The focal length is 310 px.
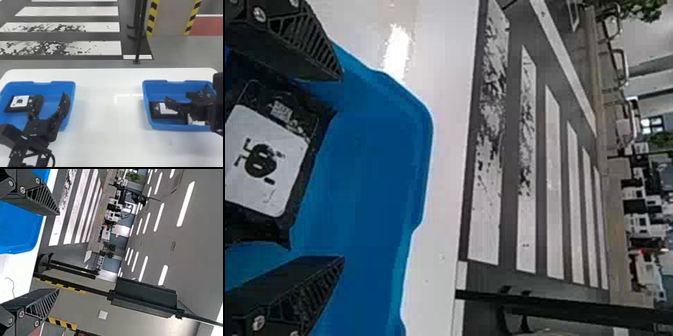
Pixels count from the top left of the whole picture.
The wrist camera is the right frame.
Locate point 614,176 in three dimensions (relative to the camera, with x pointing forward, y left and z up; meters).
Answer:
(6.429, -3.562, -0.195)

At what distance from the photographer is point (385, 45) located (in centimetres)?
38.4

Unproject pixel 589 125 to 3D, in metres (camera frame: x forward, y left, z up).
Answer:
(5.629, -2.639, 0.803)

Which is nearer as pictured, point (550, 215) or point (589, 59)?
point (550, 215)

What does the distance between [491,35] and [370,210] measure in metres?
2.580

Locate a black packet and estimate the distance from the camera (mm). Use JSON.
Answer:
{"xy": [311, 129], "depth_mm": 246}

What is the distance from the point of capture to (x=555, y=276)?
311.0 centimetres

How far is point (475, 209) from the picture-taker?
1.999m

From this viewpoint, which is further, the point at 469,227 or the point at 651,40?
the point at 651,40

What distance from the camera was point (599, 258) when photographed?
4.935 metres

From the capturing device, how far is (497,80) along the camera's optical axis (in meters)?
2.530

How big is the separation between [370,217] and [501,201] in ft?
6.862

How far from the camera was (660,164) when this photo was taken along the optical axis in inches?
263.41

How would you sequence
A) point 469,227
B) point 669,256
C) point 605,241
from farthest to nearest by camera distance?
point 669,256 → point 605,241 → point 469,227

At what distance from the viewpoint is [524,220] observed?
103.44 inches

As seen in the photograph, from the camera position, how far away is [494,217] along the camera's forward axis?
218.2 centimetres

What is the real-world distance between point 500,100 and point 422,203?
7.766 ft

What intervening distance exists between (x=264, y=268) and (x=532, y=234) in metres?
2.714
